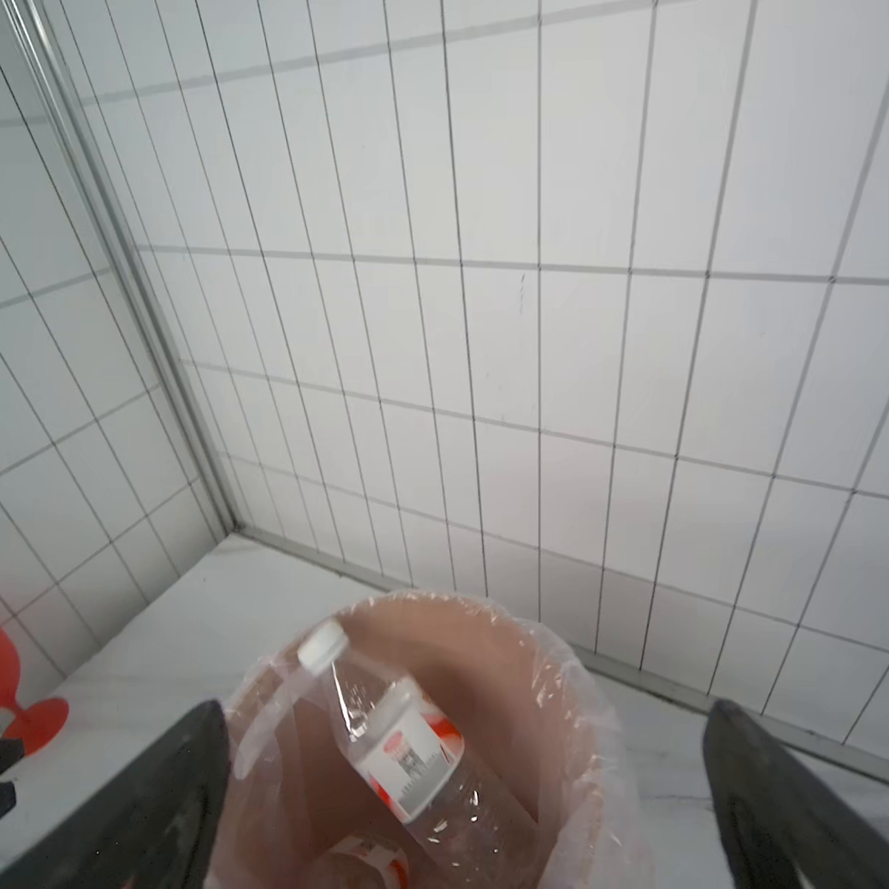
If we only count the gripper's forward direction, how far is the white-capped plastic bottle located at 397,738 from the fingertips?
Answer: 6.5in
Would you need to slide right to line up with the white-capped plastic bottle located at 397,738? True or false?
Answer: false
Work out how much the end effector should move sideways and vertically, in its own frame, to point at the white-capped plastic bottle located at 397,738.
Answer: 2.0in to the left and 9.7in down
